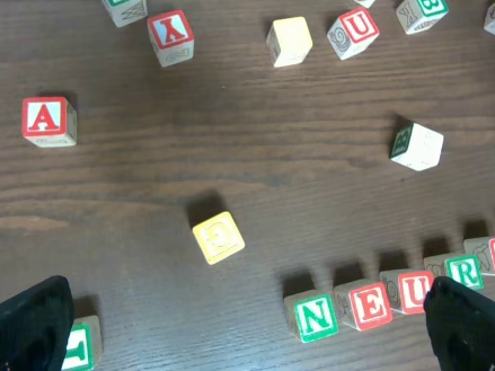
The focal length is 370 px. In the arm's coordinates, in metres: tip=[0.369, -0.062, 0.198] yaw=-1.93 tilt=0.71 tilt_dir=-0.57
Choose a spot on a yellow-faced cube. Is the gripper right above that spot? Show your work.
Yellow-faced cube: pixel (219, 239)
Going straight down, the gripper lands at: (198, 270)
Gap right in the image ≈ 0.012 m
Gap up in the image ≈ 0.024 m
Image right, in the arm's axes = (cos(yaw), sin(yaw)) = (cos(-1.93), sin(-1.93)) = (-0.352, -0.936)
Image up, in the arm's axes = (-sin(yaw), cos(yaw)) = (0.936, -0.352)
Move = gap right × image right + gap up × image up = 0.012 × (-0.352, -0.936) + 0.024 × (0.936, -0.352) = (0.018, -0.020) m
Goal = tip + move = (0.369, -0.062) + (0.018, -0.020) = (0.387, -0.082) m
Distance to move = √(0.018² + (-0.020)²) = 0.027 m
Lined up (within 0.02 m)? 0.027 ≥ 0.02, so no
